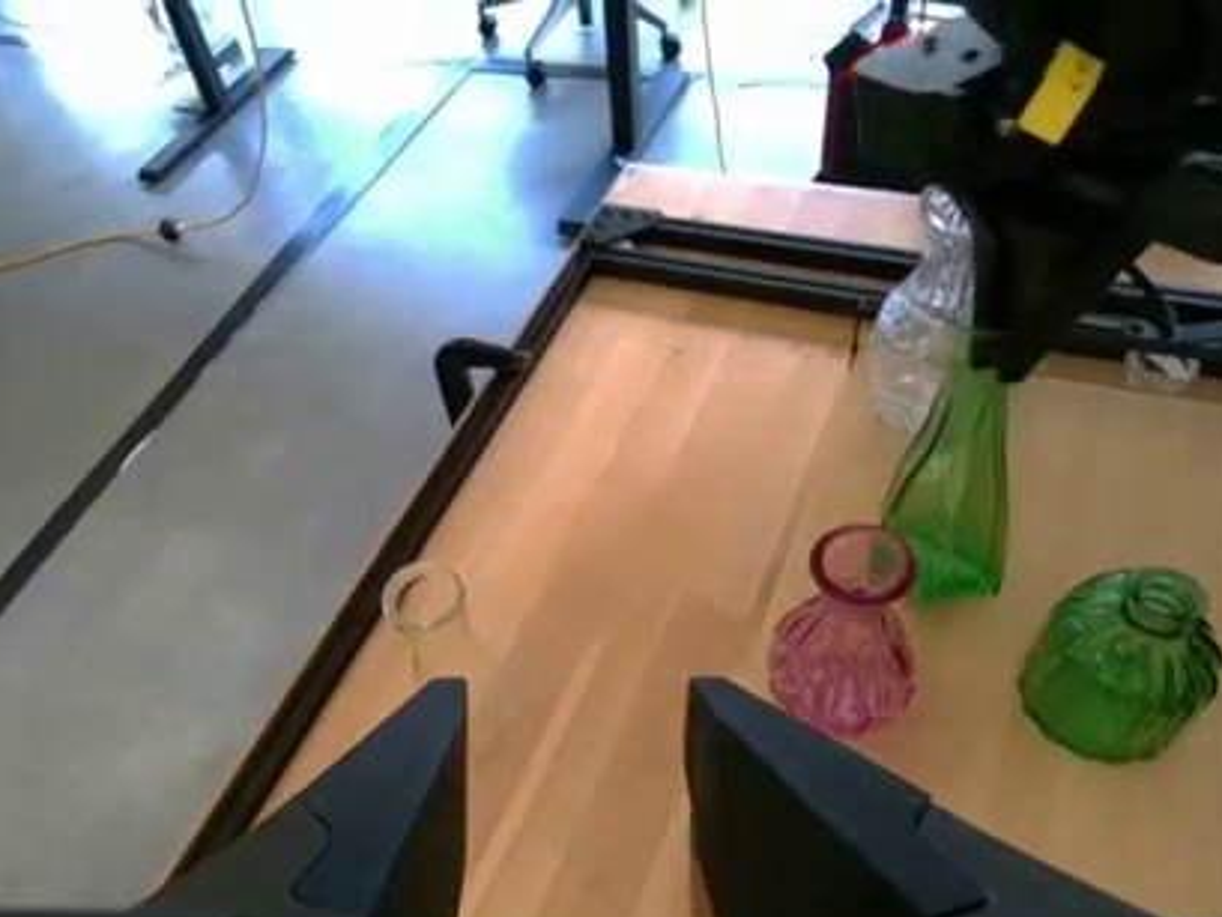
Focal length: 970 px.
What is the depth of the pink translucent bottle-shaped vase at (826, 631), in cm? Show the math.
Real size ≈ 5.7 cm
Endpoints: (775, 631), (906, 631)
Apparent size = 906 - 775 = 131 px
Distance from the camera = focal length · real size / apparent size = 970 · 5.7 / 131 = 42.2 cm
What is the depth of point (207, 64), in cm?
292.9
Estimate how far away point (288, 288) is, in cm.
242.6
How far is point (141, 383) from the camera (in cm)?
230.1
